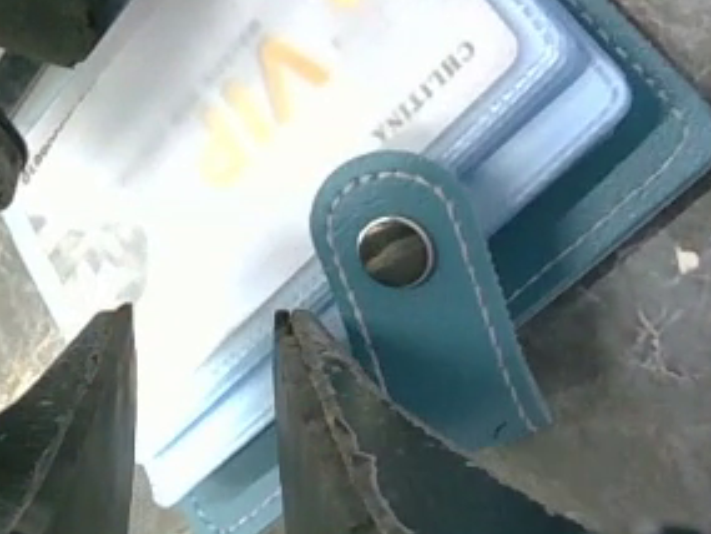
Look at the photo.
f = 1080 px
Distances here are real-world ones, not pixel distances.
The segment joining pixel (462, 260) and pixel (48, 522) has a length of 0.08 metres.
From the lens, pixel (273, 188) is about 0.16 metres away.
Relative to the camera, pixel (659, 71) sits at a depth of 0.14 metres.
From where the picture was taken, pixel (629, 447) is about 0.15 metres away.
